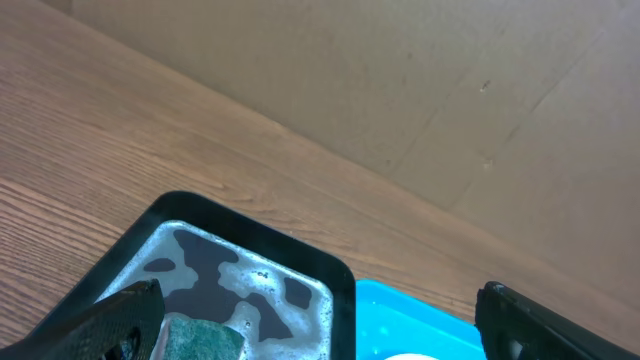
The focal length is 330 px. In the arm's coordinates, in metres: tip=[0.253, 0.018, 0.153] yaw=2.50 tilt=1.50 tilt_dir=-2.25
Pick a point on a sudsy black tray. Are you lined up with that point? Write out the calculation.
Sudsy black tray: at (245, 278)
Where the gripper would land if lowered straight down: below the image
Gap right in the image ≈ 0.008 m
Gap up in the image ≈ 0.136 m
Image right, in the arm's axes = (cos(yaw), sin(yaw)) = (cos(2.50), sin(2.50)) = (-0.801, 0.598)
Image up, in the arm's axes = (-sin(yaw), cos(yaw)) = (-0.598, -0.801)
Move = gap right × image right + gap up × image up = 0.008 × (-0.801, 0.598) + 0.136 × (-0.598, -0.801) = (-0.088, -0.104) m
Target = tip + move = (0.253, 0.018) + (-0.088, -0.104) = (0.165, -0.086) m
Length of the move = √((-0.088)² + (-0.104)²) = 0.136 m
Lined up (within 0.02 m)? 0.136 ≥ 0.02, so no
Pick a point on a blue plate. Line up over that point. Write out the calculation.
Blue plate: at (403, 326)
Where the gripper would land if lowered straight down: below the image
Gap right in the image ≈ 0.183 m
Gap up in the image ≈ 0.148 m
Image right, in the arm's axes = (cos(yaw), sin(yaw)) = (cos(2.50), sin(2.50)) = (-0.801, 0.598)
Image up, in the arm's axes = (-sin(yaw), cos(yaw)) = (-0.598, -0.801)
Move = gap right × image right + gap up × image up = 0.183 × (-0.801, 0.598) + 0.148 × (-0.598, -0.801) = (-0.235, -0.009) m
Target = tip + move = (0.253, 0.018) + (-0.235, -0.009) = (0.018, 0.009) m
Length of the move = √((-0.235)² + (-0.009)²) = 0.235 m
Lined up to begin with (within 0.02 m)? 0.235 ≥ 0.02, so no
